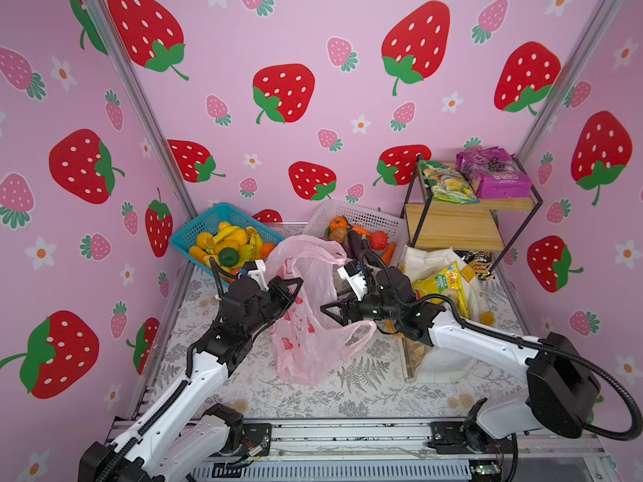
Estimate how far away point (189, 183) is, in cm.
112.5
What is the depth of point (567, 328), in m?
0.828
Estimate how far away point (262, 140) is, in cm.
99.4
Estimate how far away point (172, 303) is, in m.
1.065
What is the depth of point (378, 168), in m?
1.093
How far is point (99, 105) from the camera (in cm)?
75.6
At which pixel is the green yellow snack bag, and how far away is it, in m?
(447, 185), 0.799 m
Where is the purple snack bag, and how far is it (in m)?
(493, 172), 0.802 m
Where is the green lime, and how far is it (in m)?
(229, 257), 1.011 m
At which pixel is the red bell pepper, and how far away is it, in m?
(378, 240), 1.109 m
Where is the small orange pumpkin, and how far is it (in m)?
(337, 222), 1.186 m
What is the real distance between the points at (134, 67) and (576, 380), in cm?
120.4
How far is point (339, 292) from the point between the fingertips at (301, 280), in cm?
10.4
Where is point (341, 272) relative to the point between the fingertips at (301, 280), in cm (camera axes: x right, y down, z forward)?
9.9, -2.3, -5.1
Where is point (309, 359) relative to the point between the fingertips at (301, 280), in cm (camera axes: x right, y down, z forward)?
2.0, 20.9, 1.7
